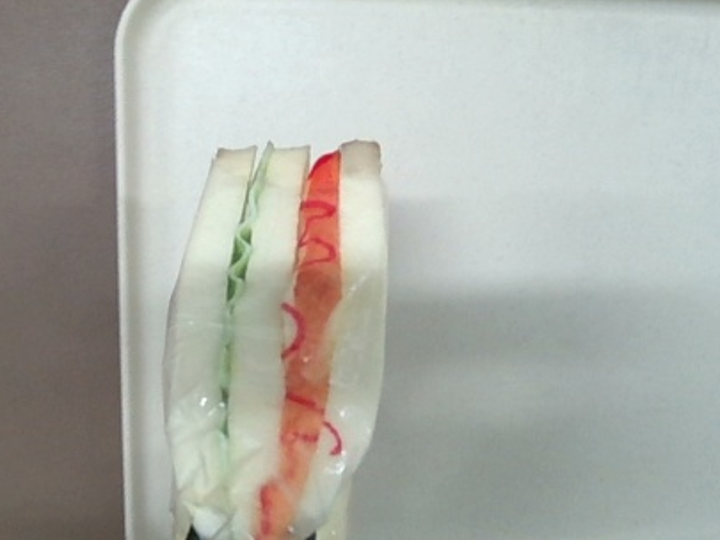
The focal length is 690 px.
Query: From where the camera is, is the tray at <591, 272> the more distant one compared to the sandwich at <269, 341>? Write 1 for yes and 0 for no.
Result: 1
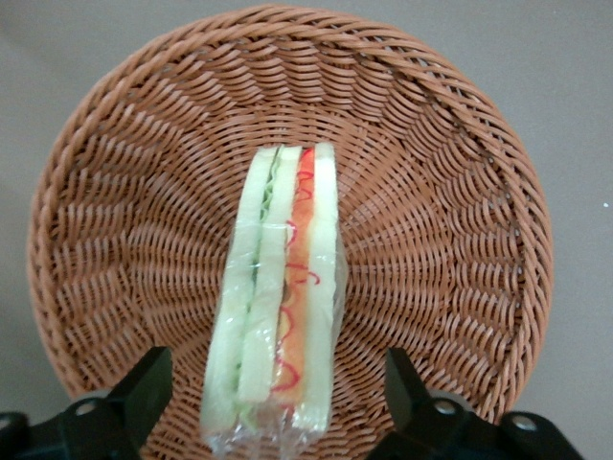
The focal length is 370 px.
Query: From where the camera is, is the point at <306, 195> the more distant one compared to the sandwich at <278, 307>? Write 1 for yes and 0 for no.
Result: 1
